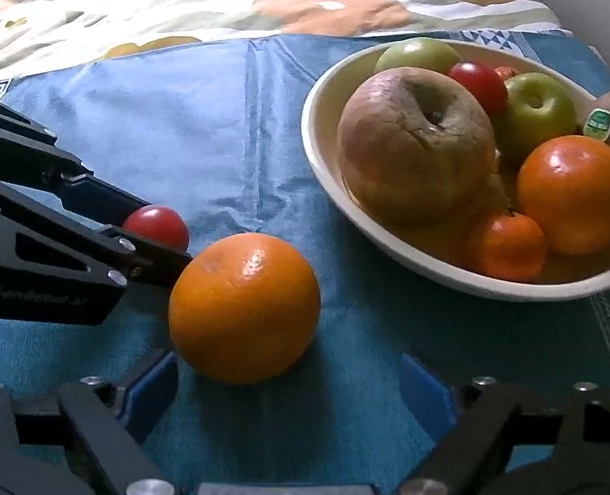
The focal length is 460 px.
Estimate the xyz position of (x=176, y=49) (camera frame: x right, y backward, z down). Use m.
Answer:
(-0.104, -0.348, -0.164)

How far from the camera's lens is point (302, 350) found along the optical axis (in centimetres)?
16.7

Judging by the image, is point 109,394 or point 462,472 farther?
point 109,394

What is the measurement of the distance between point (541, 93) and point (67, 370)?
0.274 metres

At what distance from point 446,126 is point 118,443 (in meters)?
0.169

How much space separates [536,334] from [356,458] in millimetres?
100

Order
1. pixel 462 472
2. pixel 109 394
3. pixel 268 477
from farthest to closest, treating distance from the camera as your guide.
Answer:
pixel 268 477, pixel 109 394, pixel 462 472

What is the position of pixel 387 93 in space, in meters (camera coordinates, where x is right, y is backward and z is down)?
(0.035, -0.184, -0.064)

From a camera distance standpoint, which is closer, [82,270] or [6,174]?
[82,270]

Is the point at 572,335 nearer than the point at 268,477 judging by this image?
No

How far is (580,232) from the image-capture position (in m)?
0.180

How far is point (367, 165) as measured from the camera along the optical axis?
18.7cm

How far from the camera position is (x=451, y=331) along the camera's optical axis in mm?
193

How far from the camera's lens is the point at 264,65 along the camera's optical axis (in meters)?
0.326

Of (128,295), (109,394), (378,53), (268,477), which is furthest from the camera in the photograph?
(378,53)

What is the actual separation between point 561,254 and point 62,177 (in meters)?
0.228

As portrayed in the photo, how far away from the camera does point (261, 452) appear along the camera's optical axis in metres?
0.162

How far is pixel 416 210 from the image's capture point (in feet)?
0.620

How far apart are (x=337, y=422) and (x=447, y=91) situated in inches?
5.81

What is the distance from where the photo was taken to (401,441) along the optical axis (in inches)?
6.48

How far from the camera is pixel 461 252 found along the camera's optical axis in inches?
7.49

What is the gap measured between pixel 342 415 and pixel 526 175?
5.34 inches

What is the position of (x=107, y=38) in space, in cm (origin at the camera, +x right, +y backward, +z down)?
(-37.3, -76.7, -40.1)
